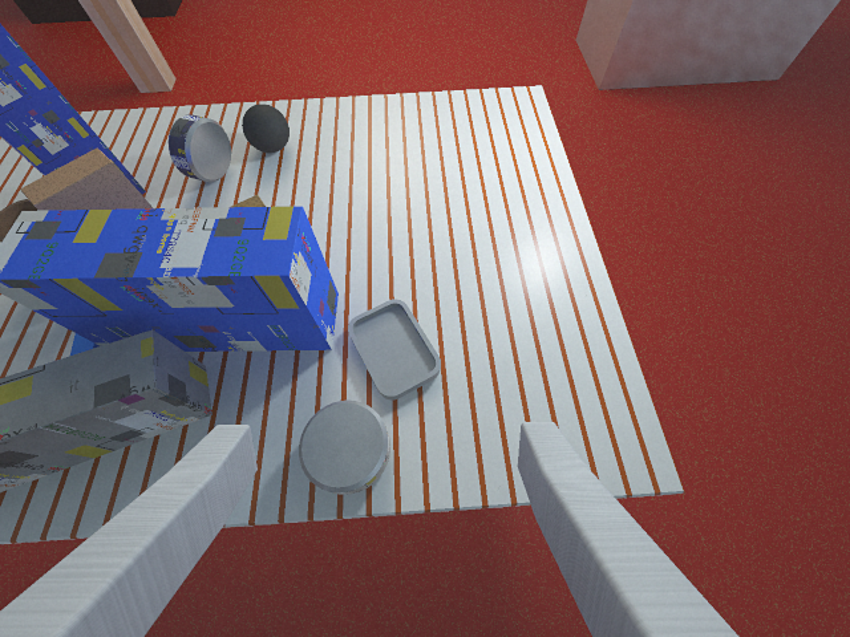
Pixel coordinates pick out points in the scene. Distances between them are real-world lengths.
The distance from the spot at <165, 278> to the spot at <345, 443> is 8 inches.
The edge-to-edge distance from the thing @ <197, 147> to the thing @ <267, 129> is 1 inch.
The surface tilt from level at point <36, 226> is 0°.
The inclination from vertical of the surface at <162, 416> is 0°.
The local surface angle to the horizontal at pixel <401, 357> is 0°.
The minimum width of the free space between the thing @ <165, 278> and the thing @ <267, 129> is 10 inches.
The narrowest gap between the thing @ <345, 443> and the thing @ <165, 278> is 3 inches.
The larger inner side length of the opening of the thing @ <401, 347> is 4 inches.
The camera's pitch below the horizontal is 62°.
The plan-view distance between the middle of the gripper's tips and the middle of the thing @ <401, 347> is 6 inches.
